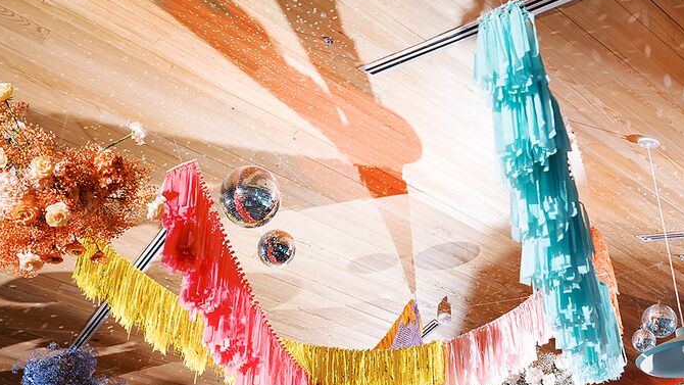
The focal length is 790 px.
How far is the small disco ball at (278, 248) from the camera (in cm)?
428.9
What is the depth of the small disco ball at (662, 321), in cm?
515.6
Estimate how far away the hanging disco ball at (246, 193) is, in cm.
377.7
